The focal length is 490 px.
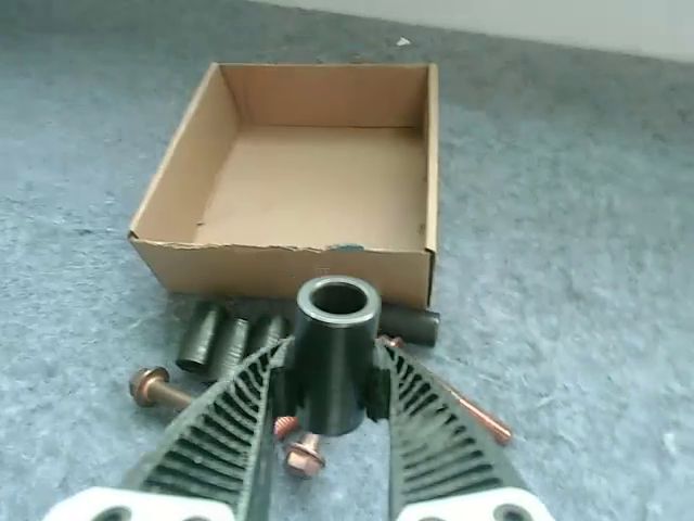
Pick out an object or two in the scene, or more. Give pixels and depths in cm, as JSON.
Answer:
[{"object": "sleeve", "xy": [334, 326], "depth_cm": 10.0}]

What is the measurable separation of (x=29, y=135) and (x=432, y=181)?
0.33 meters

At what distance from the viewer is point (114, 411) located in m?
0.24

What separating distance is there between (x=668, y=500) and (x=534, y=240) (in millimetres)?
144

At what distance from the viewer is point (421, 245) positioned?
0.952 feet

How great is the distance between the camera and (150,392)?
238 mm

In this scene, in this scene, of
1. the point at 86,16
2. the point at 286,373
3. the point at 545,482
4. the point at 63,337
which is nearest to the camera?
the point at 286,373

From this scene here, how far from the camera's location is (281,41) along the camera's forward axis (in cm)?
43.9

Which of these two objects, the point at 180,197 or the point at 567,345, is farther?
the point at 180,197

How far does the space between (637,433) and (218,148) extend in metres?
0.29

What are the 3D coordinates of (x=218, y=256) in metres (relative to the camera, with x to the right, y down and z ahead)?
(-0.069, -0.002, 0.241)

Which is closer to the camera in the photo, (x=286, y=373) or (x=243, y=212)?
(x=286, y=373)

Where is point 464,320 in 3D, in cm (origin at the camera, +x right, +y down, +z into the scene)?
(5.6, 3.2, 26.1)

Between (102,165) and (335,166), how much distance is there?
0.564 feet

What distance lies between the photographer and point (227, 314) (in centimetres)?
26.6

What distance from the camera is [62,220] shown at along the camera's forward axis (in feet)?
1.07

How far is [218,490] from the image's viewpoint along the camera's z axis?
0.259 ft

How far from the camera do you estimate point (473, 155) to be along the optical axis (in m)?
0.34
